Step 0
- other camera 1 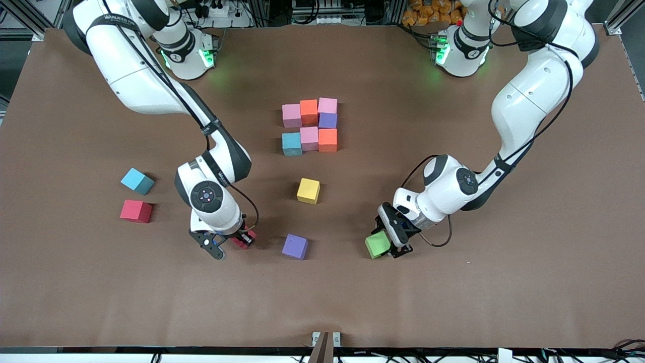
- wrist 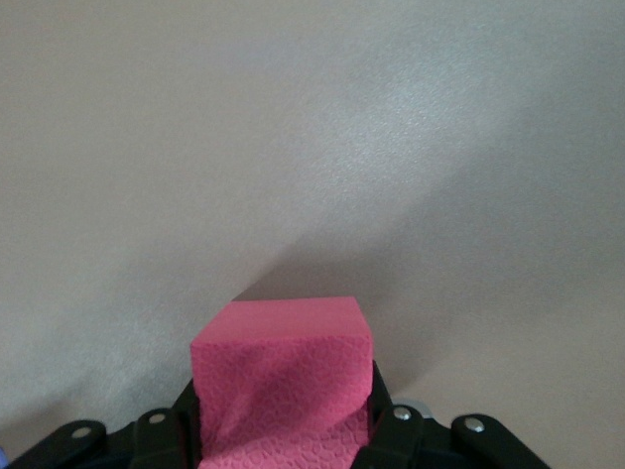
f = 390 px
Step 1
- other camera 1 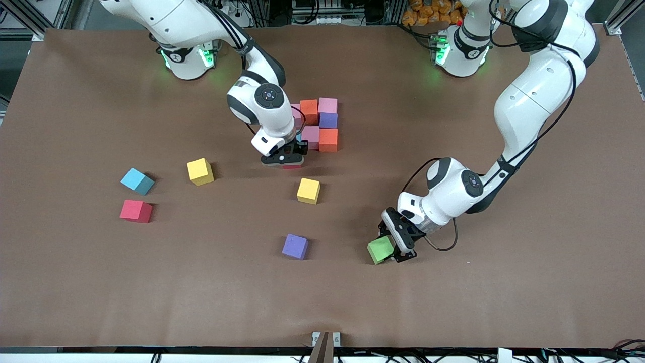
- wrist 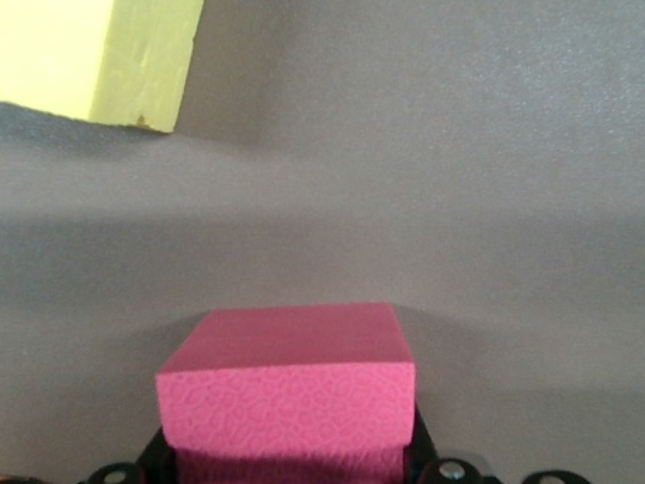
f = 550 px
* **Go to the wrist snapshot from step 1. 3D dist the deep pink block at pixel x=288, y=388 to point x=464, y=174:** 91 mm
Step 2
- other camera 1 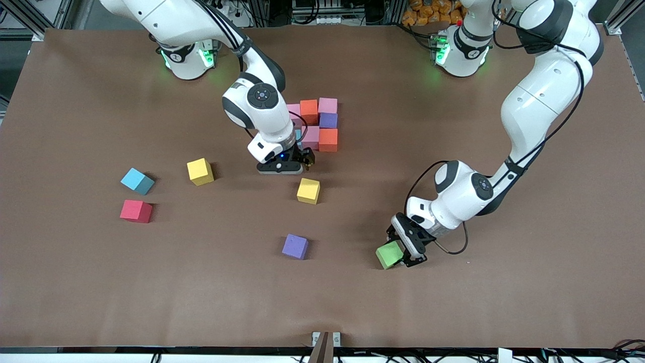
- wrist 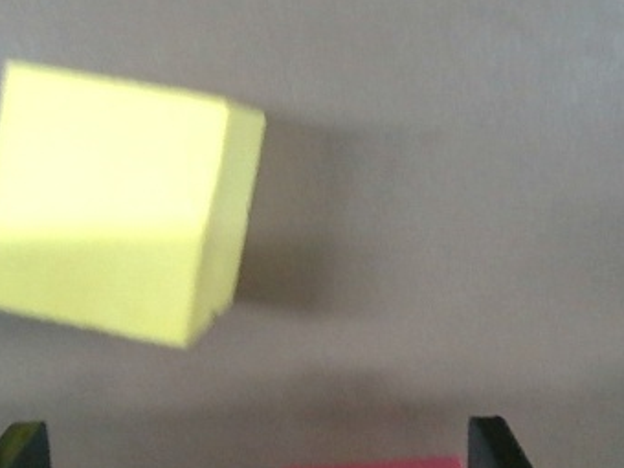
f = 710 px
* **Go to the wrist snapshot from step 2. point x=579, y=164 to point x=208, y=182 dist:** 120 mm
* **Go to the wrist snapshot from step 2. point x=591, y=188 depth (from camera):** 224 mm
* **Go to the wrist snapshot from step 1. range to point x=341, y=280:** 179 mm
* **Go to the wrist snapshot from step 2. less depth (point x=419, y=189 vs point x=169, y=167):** point x=169, y=167
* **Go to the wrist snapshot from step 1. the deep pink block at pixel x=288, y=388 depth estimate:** 121 mm
